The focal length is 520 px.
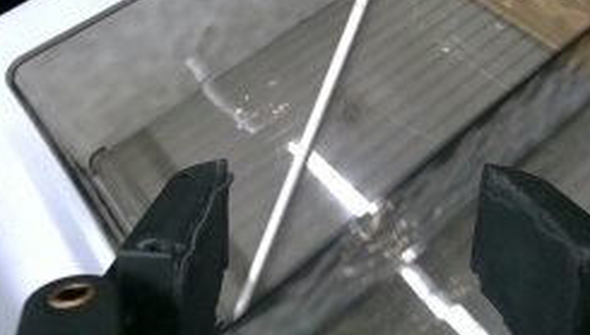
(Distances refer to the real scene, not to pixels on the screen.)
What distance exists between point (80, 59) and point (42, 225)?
92 millimetres

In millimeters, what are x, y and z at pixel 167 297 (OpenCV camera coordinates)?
(-17, 17, 70)

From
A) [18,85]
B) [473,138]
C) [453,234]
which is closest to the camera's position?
[473,138]

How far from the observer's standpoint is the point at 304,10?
321 millimetres

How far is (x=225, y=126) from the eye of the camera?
0.292 m

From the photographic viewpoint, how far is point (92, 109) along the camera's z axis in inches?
10.58

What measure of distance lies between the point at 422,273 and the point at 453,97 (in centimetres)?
10.3

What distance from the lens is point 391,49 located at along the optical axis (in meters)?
0.306

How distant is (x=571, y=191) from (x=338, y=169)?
0.368 feet

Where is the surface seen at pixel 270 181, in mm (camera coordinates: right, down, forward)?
(-12, 7, 270)

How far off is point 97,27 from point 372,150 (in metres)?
0.145

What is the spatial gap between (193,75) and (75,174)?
121 millimetres

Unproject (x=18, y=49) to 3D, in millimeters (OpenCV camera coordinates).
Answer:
(-184, -78, 346)

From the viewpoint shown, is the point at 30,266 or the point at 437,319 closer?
the point at 437,319

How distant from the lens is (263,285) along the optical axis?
24.1 centimetres

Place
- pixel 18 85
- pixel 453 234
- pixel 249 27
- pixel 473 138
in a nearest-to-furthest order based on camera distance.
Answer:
pixel 473 138
pixel 18 85
pixel 453 234
pixel 249 27

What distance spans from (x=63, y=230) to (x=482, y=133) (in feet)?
0.686

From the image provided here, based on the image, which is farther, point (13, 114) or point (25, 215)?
point (13, 114)

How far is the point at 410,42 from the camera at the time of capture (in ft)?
1.010

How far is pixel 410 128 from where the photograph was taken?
27.7 centimetres

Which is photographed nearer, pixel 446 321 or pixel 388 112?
pixel 446 321

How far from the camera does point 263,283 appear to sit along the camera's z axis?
242mm

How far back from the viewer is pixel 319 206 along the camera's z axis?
259mm
